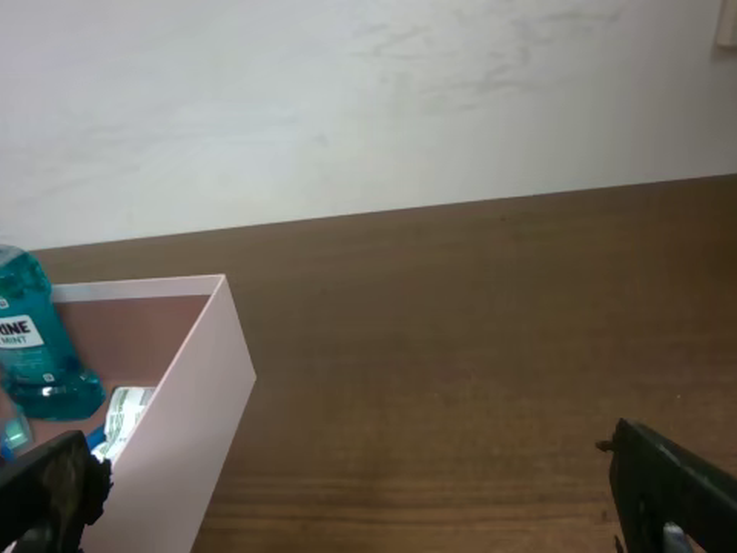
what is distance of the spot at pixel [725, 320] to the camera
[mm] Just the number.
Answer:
379
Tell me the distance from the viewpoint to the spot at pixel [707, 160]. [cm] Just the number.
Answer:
60
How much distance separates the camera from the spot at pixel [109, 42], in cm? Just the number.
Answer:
53
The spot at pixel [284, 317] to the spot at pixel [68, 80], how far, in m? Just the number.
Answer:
0.39
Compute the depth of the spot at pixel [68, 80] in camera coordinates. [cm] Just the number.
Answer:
55
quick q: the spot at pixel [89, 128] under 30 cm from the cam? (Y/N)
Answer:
N
